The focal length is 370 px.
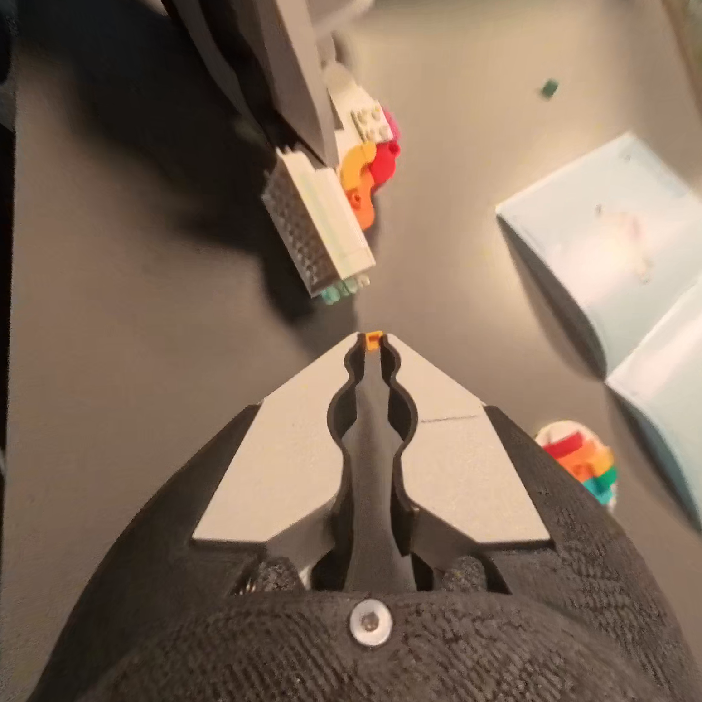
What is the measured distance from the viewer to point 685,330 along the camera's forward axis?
24.2 centimetres

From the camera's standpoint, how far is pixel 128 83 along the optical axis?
0.176m

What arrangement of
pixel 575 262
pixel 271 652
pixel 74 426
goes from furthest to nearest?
1. pixel 575 262
2. pixel 74 426
3. pixel 271 652

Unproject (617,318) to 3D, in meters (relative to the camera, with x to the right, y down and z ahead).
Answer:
(0.167, -0.019, 0.218)

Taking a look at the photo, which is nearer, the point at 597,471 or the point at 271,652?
the point at 271,652

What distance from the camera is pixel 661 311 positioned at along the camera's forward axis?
24.0 cm

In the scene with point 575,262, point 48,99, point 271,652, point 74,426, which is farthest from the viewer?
point 575,262

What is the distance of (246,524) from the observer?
6.7cm

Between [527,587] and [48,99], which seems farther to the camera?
[48,99]

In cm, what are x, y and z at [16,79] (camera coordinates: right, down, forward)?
(-13.3, -10.8, 16.3)

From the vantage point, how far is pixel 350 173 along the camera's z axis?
15.9 centimetres

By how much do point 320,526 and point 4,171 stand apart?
0.767 feet

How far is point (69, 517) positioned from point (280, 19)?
18.1 cm

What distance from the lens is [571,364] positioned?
0.213 m

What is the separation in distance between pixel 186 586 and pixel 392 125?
0.189 metres

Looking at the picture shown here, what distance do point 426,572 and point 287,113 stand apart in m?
0.199

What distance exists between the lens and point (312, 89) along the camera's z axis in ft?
0.452

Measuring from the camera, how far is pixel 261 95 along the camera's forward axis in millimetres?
163

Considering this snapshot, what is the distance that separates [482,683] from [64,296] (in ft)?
0.570

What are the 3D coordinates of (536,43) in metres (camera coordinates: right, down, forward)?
(0.139, -0.225, 0.273)

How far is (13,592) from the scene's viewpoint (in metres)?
0.121

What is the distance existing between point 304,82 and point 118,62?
10.0 cm

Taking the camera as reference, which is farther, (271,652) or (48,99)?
(48,99)
